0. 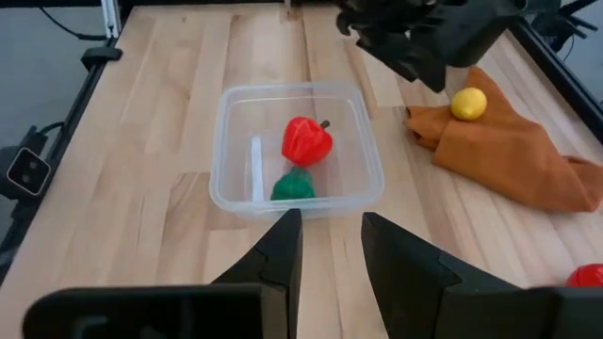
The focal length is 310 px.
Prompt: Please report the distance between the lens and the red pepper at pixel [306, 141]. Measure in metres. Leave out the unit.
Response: 0.353

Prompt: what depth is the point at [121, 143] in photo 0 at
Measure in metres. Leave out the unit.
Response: 0.406

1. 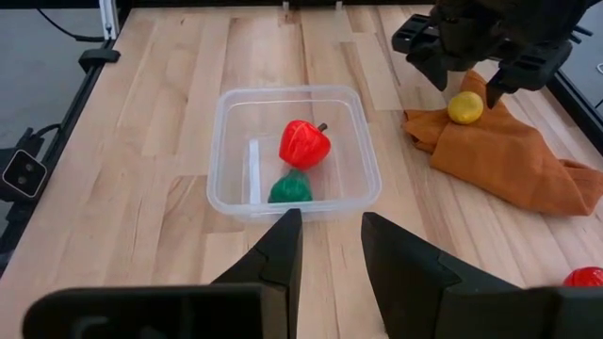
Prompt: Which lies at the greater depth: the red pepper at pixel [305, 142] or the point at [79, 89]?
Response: point at [79, 89]

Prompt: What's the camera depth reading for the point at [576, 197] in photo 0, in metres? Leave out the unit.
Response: 0.333

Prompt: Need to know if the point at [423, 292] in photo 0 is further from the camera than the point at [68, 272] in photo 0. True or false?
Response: False

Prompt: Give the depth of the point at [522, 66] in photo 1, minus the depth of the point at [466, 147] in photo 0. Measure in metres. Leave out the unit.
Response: -0.072

